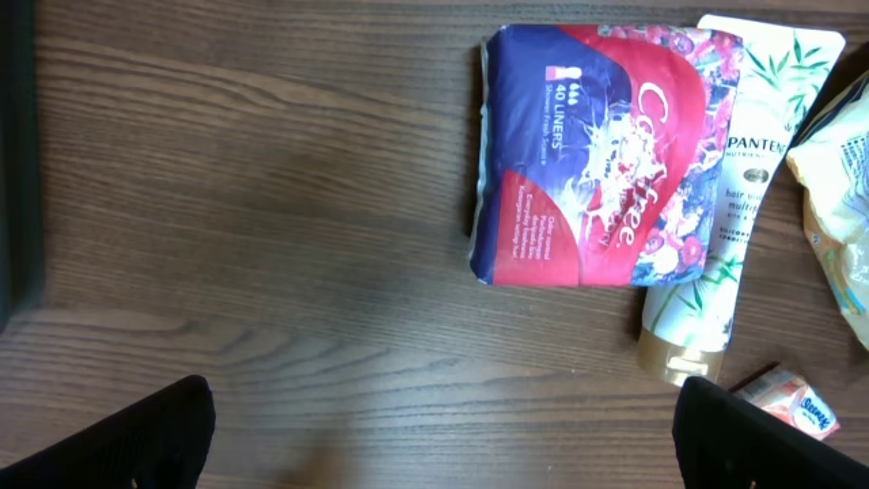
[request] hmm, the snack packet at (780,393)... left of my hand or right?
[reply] right
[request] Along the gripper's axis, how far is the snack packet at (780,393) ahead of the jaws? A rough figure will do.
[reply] 6 inches
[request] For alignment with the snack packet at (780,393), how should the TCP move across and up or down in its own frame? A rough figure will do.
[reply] right: 9 inches, then down: 6 inches
